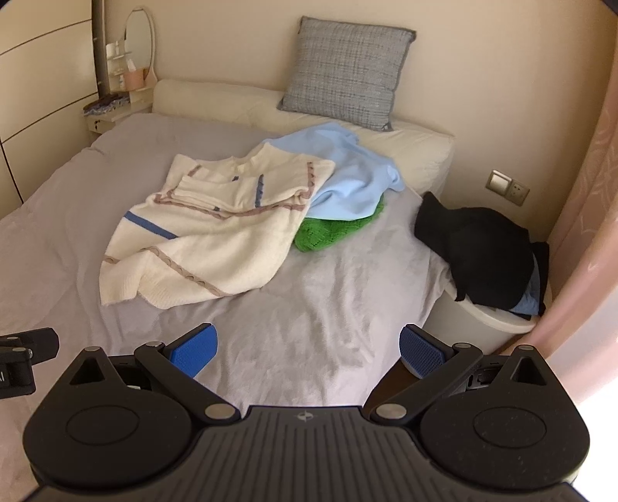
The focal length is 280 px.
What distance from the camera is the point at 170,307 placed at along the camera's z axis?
531 millimetres

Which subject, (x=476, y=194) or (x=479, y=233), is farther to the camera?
(x=476, y=194)

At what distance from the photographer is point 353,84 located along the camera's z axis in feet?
2.580

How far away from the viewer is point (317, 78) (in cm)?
82.0

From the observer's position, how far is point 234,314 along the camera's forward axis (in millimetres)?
540

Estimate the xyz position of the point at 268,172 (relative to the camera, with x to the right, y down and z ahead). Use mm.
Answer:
(-102, -232, 721)

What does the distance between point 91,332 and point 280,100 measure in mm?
976

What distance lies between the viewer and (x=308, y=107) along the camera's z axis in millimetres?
892

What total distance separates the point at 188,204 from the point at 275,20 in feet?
2.803

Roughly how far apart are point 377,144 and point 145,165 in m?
0.748

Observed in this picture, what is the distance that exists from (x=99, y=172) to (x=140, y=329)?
2.119 ft

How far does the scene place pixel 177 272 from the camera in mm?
566

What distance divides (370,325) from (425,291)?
220 millimetres

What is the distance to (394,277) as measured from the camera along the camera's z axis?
64.0cm

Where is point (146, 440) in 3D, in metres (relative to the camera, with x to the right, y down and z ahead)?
(-0.032, 0.036, 0.042)

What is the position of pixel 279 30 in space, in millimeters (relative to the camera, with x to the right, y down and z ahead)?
(-114, -919, 863)

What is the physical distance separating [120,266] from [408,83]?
1.013 meters

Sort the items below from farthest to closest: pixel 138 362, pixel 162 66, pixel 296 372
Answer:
pixel 162 66 > pixel 296 372 > pixel 138 362

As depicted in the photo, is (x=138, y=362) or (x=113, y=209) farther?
(x=113, y=209)

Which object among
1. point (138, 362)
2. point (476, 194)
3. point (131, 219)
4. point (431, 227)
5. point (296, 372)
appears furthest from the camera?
point (476, 194)

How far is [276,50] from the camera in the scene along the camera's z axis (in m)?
0.924

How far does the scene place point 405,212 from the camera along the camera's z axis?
76.1 centimetres

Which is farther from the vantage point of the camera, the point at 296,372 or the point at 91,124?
the point at 91,124
